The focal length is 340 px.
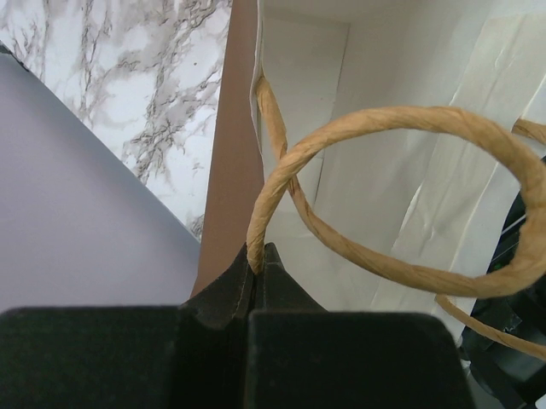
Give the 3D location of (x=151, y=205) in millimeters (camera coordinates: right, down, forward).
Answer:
(-185, -4, 498)

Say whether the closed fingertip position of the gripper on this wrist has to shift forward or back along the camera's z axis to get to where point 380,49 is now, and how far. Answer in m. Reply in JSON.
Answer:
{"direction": "forward", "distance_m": 0.183}

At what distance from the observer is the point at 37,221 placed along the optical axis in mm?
402

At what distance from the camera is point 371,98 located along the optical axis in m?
0.348

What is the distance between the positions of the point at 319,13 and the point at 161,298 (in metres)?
0.377

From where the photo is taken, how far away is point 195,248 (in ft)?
1.619

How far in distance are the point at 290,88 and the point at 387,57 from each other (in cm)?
10.3

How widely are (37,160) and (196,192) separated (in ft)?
0.758

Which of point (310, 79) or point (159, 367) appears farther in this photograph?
point (310, 79)

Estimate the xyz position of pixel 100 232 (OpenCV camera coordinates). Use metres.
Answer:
(-0.235, 0.032, 0.446)

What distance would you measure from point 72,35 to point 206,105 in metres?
0.247

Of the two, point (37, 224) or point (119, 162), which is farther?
point (119, 162)

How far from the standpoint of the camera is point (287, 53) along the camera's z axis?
1.147ft

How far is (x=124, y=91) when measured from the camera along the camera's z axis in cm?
46.7

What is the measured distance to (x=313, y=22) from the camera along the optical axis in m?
0.339

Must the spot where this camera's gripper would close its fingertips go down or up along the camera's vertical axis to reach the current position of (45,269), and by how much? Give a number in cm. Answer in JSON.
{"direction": "down", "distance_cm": 4.9}

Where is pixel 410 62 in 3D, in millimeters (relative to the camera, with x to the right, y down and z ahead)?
(132, -143, 323)

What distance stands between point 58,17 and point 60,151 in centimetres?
19.2

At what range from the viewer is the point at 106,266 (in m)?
0.416

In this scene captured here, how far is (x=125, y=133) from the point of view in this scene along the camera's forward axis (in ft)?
1.591

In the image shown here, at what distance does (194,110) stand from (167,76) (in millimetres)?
58

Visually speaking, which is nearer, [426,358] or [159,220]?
[426,358]

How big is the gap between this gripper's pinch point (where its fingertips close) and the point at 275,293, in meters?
0.061

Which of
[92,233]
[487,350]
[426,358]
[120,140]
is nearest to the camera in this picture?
[426,358]

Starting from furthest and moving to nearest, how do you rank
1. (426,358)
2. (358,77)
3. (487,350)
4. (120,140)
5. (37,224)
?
(120,140)
(37,224)
(358,77)
(487,350)
(426,358)

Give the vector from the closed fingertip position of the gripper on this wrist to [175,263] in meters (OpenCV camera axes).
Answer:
(-0.136, 0.060, 0.325)

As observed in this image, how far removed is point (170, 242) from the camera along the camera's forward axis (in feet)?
1.601
